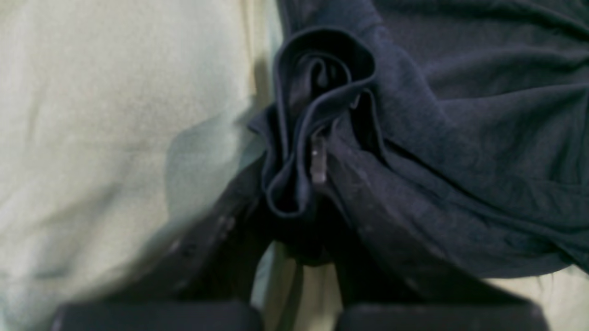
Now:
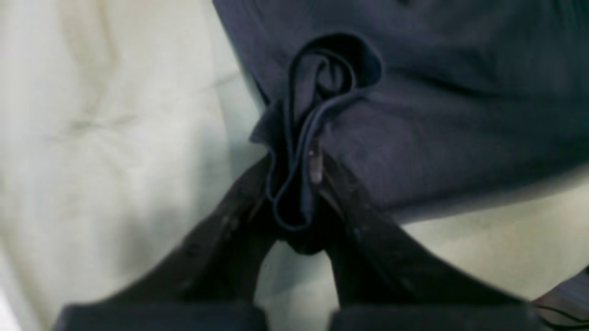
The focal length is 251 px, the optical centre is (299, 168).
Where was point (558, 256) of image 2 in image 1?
out of view
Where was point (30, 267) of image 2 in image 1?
out of view
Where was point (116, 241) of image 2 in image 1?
out of view
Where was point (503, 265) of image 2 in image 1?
out of view
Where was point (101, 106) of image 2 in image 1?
out of view
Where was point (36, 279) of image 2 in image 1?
out of view
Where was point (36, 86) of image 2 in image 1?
out of view
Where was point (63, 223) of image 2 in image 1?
out of view
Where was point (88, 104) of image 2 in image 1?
out of view
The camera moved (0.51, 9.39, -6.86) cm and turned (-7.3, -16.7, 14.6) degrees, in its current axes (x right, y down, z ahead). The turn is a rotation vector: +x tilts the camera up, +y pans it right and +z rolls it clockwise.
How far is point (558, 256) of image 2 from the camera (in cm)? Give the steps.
In image 1: out of view, so can't triangulate
Depth ≈ 18.1 cm
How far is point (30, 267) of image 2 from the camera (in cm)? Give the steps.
In image 1: out of view, so can't triangulate
Depth ≈ 18.2 cm
